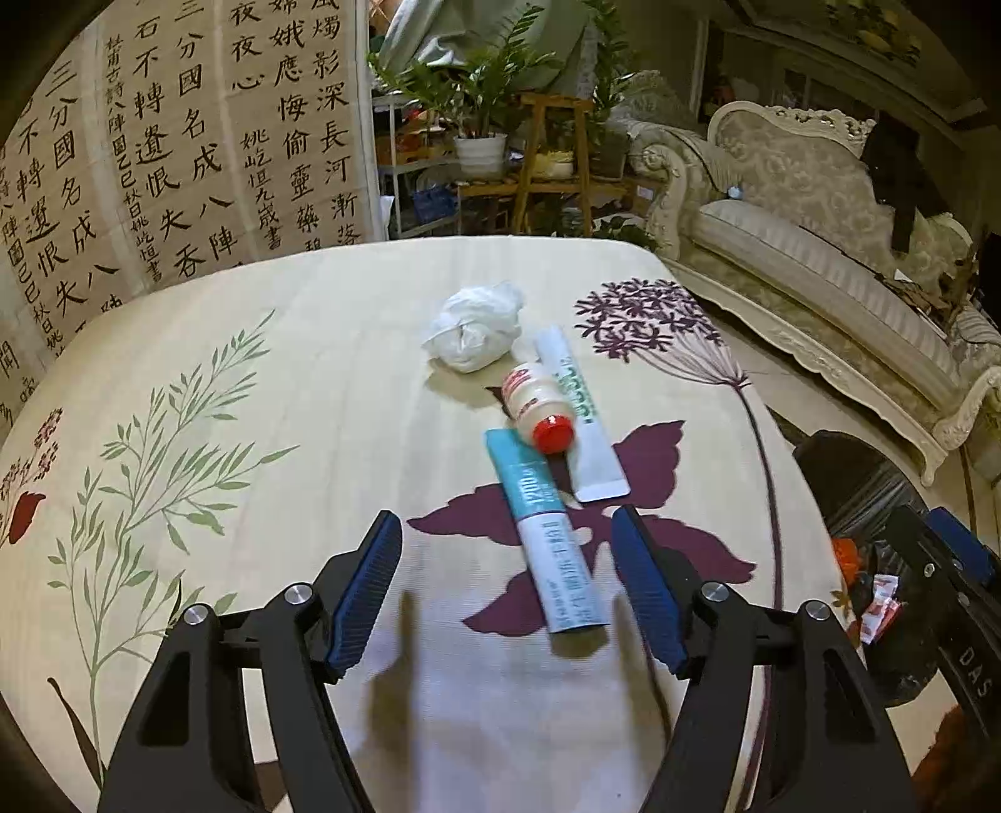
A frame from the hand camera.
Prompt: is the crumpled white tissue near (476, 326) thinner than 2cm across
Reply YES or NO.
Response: NO

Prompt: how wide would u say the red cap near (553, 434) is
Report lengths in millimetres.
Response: 18mm

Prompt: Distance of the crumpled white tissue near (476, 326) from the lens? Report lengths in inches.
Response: 7.3in

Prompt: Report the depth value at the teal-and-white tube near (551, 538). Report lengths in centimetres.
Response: 13.2cm

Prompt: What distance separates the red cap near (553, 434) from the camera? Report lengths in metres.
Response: 0.153m

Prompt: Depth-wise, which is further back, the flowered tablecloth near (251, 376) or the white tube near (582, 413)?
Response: The flowered tablecloth

